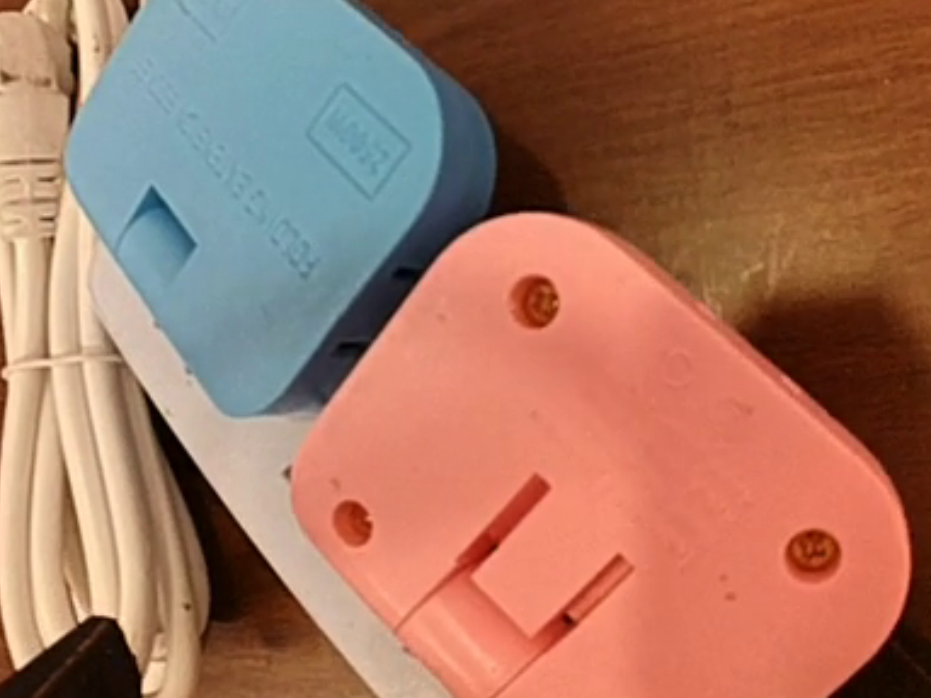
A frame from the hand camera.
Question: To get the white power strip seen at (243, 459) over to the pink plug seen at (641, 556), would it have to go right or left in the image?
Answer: right

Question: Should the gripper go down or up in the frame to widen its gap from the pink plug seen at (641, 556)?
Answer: down

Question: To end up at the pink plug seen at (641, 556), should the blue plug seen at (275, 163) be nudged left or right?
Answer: right

